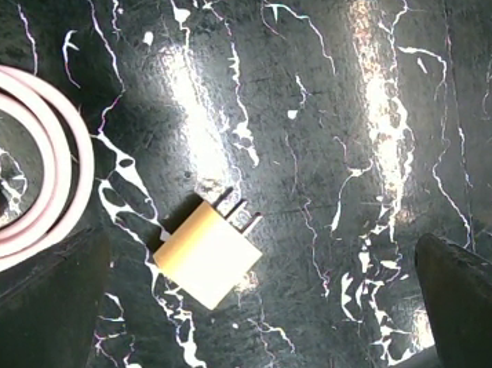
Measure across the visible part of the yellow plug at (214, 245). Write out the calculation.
Actual size ≈ 4.4 cm
Opposite edges: (186, 219), (244, 274)
Apparent size = √((244 − 186)² + (274 − 219)²) = 80 px
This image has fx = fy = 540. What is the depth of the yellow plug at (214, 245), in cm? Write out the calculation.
Depth = focal length × actual size ÷ apparent size = 540 × 4.4 ÷ 80 = 29.7 cm
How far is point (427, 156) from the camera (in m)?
0.351
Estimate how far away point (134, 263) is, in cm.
29.8
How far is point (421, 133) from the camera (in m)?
0.345
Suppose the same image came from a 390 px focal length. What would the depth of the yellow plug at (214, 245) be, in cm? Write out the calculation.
Depth = focal length × actual size ÷ apparent size = 390 × 4.4 ÷ 80 = 21.5 cm
